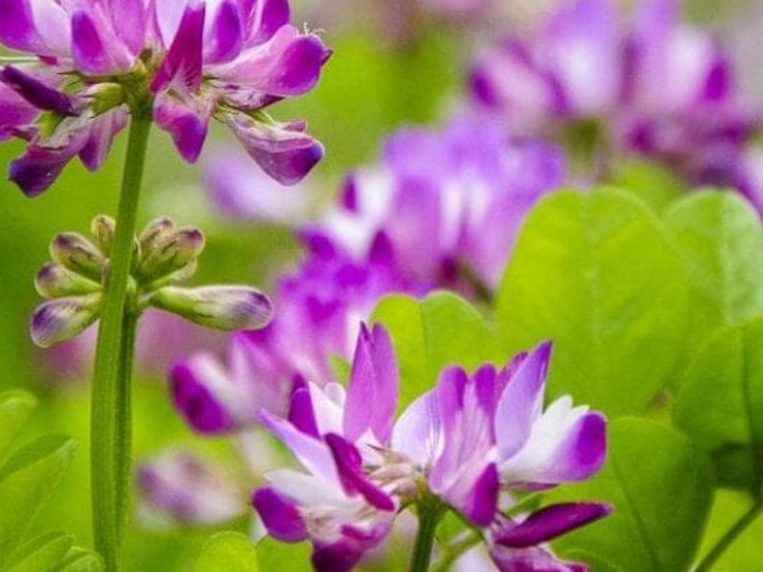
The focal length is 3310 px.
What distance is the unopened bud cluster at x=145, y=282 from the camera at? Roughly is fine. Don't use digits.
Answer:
Twenty-six centimetres
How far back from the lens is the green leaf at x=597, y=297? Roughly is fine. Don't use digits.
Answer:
Twenty-nine centimetres
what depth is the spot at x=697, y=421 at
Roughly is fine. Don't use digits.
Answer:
Twenty-eight centimetres
